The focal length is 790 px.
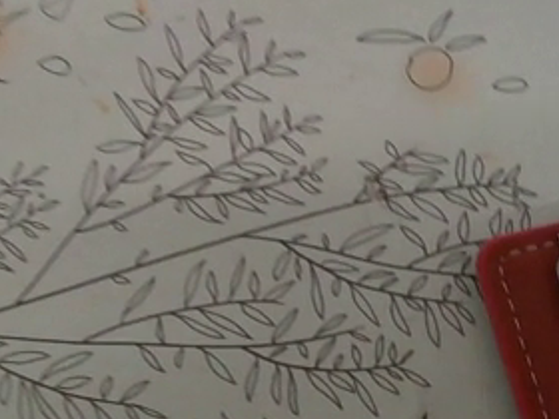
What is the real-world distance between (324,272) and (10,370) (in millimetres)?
58

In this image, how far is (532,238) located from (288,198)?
0.136 feet

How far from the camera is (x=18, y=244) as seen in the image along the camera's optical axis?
0.139 m

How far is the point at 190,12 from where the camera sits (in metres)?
0.147

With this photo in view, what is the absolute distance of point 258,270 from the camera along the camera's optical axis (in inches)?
5.50

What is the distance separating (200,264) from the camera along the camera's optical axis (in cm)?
14.0

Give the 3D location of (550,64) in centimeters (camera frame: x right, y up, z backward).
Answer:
(4.9, 2.7, -14.7)

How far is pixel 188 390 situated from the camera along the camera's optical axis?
5.36 inches

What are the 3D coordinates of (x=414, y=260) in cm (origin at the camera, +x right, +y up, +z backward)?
(2.3, -0.9, -14.1)

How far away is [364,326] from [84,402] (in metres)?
0.050

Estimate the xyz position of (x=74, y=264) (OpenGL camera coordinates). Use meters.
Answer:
(-0.037, -0.010, -0.139)

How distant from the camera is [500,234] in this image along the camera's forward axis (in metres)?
0.142

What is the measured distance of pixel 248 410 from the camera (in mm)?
136

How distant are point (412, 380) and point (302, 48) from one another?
0.062 metres

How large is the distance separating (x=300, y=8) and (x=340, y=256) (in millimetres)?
47

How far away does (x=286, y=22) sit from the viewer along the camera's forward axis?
0.147 meters

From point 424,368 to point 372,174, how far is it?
0.034 meters

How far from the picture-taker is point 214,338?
0.138 meters
